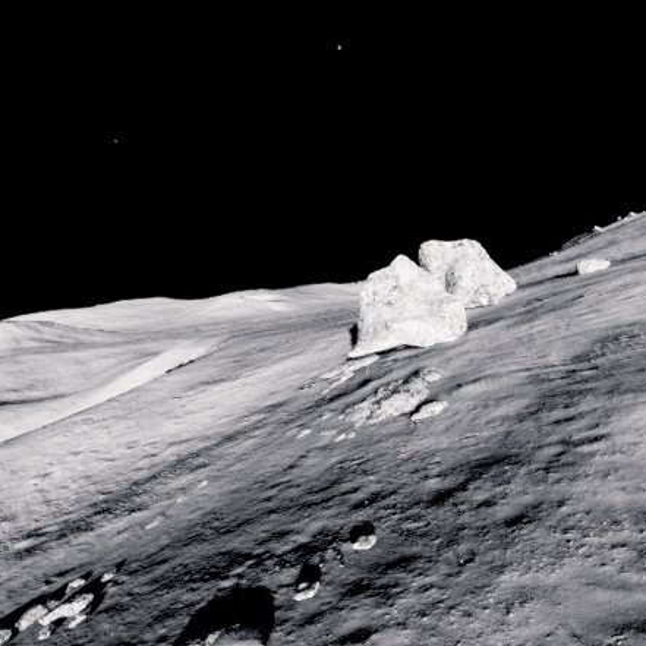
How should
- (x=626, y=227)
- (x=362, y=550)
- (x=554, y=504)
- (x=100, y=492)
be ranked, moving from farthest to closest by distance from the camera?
1. (x=626, y=227)
2. (x=100, y=492)
3. (x=362, y=550)
4. (x=554, y=504)

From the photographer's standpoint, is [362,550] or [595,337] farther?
[595,337]

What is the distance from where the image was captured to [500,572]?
24.4 ft

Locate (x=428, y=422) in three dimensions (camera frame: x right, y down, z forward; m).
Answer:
(3.49, 3.40, 15.61)

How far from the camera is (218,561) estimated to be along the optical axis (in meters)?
11.7

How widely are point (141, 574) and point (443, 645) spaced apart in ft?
32.6

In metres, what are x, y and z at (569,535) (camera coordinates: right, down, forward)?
(4.11, 3.60, 7.81)

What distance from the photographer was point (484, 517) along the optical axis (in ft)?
30.4

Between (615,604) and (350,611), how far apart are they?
156 inches

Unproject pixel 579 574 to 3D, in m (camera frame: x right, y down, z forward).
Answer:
(3.77, 3.75, 6.84)

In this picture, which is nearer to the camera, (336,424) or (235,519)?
(235,519)

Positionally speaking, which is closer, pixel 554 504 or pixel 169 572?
pixel 554 504

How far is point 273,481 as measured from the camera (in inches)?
649

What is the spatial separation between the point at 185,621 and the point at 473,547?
6.15 m

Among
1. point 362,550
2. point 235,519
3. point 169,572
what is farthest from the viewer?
point 235,519

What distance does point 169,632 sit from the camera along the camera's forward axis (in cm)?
917

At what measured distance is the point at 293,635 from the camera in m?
7.64

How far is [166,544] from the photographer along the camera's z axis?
47.7 ft

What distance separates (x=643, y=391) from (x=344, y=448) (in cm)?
905

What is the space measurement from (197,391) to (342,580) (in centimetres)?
3523

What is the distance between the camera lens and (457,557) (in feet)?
27.0

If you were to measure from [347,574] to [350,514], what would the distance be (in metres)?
2.55

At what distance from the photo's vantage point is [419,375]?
20.7 m
